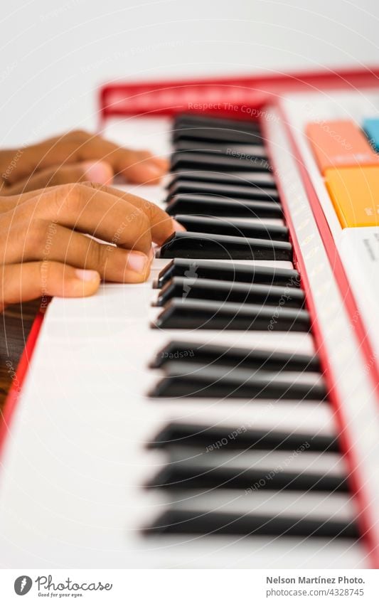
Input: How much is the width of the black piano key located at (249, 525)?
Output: 0.008 m
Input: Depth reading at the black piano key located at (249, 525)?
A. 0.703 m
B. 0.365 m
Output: B
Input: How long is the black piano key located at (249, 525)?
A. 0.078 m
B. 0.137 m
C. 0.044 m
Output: A
